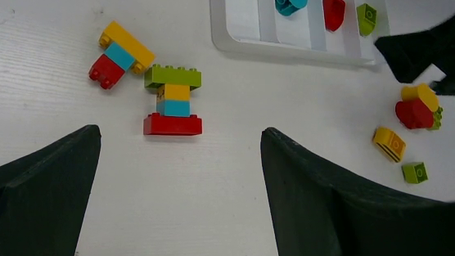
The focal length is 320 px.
### More than 0.8 in wide: is that true of the small lime green brick at (416, 173)? Return a boolean.
true

### At what distance from the camera does the small lime green brick at (416, 173) appear? Roughly is fine. Reply in plain English.
The image puts the small lime green brick at (416, 173) at a depth of 21 in.

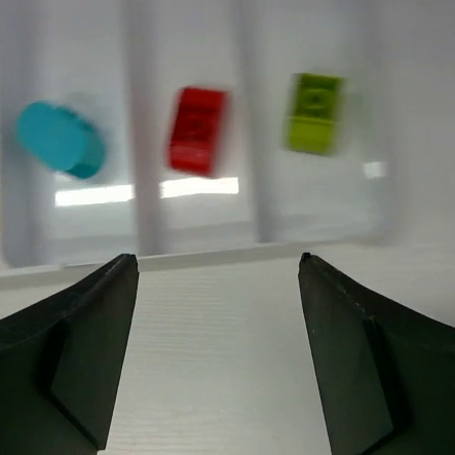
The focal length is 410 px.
### More than 0.62 in wide: is that true of the single-stud green brick at (316, 98)? Return a boolean.
true

### At what distance from the camera does the single-stud green brick at (316, 98) appear? Roughly is fine. Reply in plain English.
The image puts the single-stud green brick at (316, 98) at a depth of 10 in.

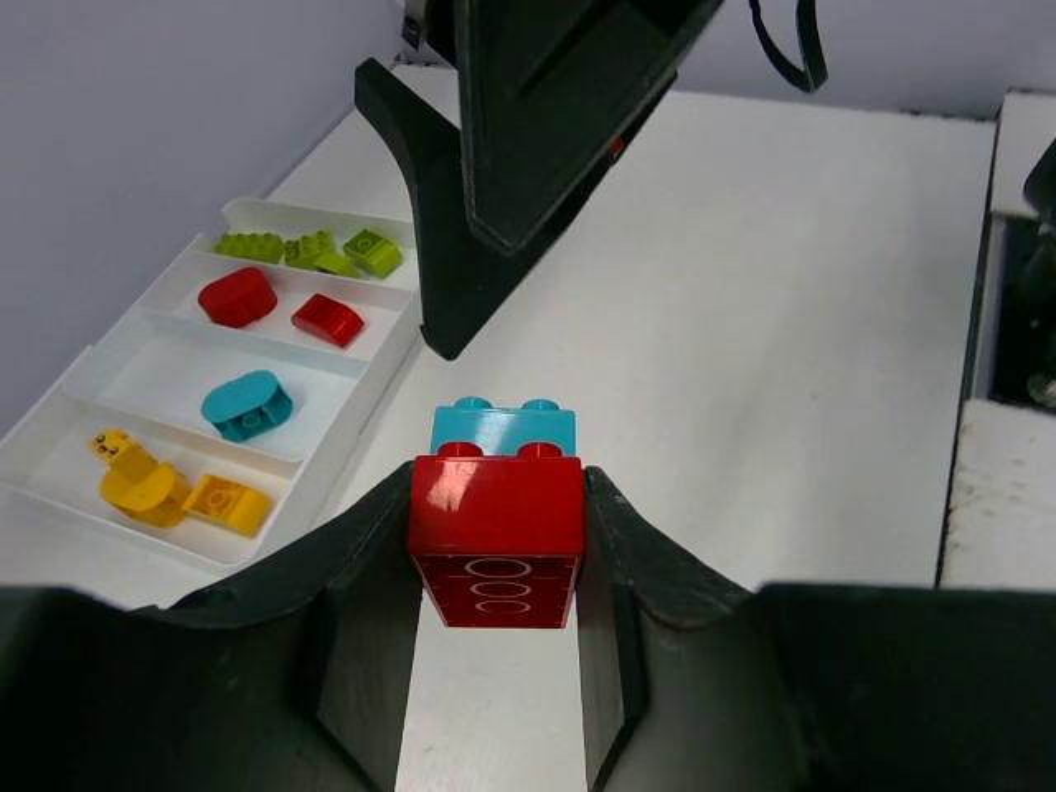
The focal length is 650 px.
### At what distance from the camera does the white tray at (141, 383) appear? Roughly is fine. Reply in plain English.
The image puts the white tray at (141, 383) at a depth of 23 in.

